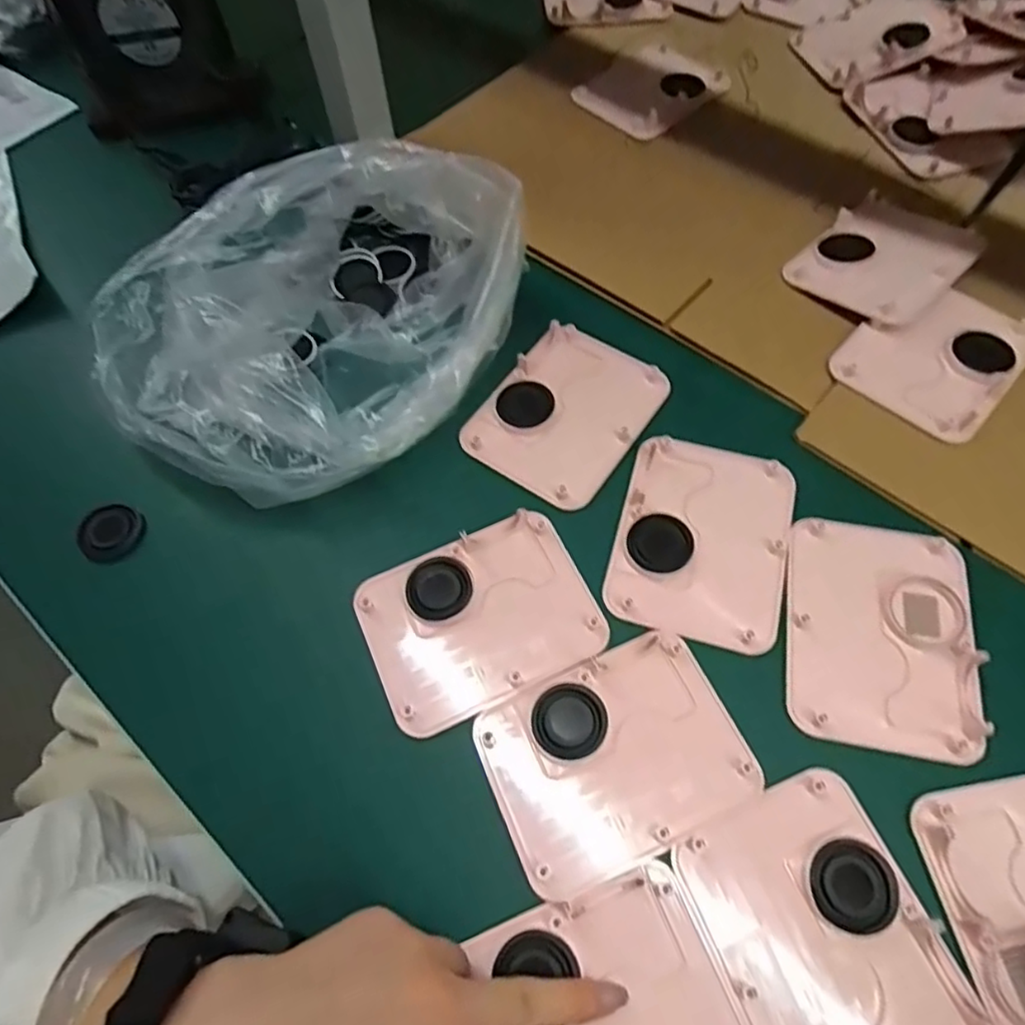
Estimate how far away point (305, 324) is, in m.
0.37
